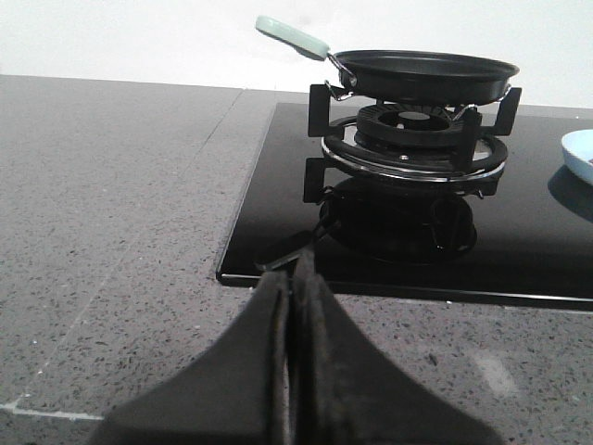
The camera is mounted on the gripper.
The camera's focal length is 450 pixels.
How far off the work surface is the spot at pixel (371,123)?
38 millimetres
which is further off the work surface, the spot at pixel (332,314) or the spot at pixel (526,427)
the spot at pixel (332,314)
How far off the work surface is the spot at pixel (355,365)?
95 millimetres
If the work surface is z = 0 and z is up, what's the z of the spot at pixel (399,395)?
98 millimetres
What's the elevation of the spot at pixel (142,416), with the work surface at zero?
103 millimetres
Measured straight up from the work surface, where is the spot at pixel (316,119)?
36 millimetres
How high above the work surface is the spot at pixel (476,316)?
0 millimetres
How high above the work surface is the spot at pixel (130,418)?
103 millimetres
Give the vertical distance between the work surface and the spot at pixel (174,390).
99 millimetres
